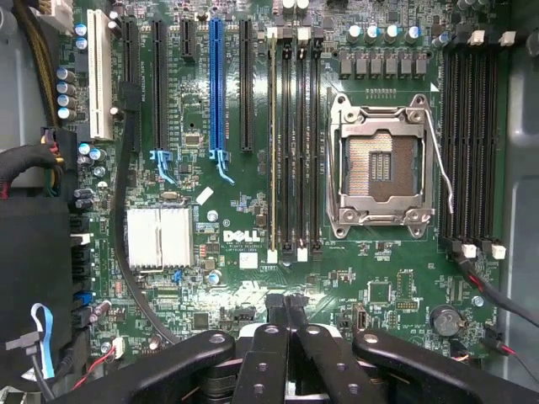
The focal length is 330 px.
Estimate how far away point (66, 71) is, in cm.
22.9
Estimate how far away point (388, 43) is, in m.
0.23
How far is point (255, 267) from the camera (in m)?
0.24
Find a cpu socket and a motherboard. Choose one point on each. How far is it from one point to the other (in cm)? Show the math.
Cpu socket: at (381, 151), depth: about 23.5 cm
Motherboard: at (312, 163), depth: about 23.7 cm
Gap across the image: about 5.0 cm
Depth gap = 23.7 - 23.5 = 0.2 cm
Distance = sqrt(gap across the image^2 + depth gap^2) = sqrt(5.0^2 + 0.2^2) = 5.0 cm
